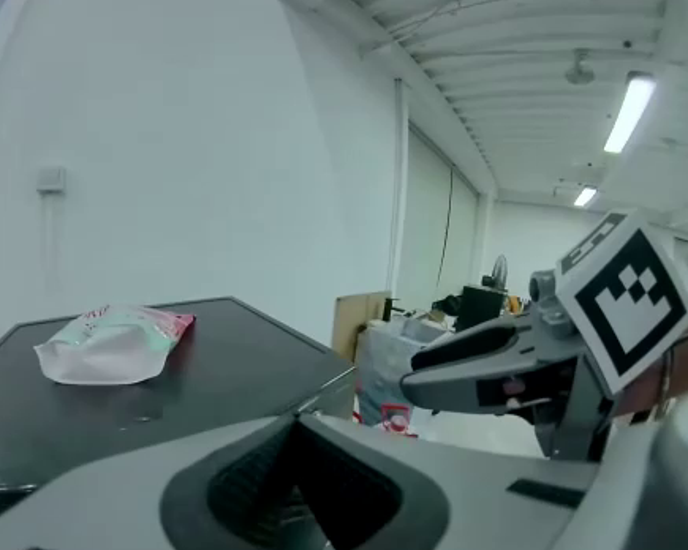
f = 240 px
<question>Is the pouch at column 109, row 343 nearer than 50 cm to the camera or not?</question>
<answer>yes</answer>
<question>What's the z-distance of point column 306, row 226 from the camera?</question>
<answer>roughly 116.9 cm</answer>
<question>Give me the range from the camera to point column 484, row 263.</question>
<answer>roughly 464.0 cm</answer>
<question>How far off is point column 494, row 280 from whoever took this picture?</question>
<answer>roughly 307.5 cm</answer>
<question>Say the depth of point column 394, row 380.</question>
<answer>roughly 140.9 cm</answer>
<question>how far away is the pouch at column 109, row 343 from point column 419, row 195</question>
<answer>roughly 263.4 cm</answer>
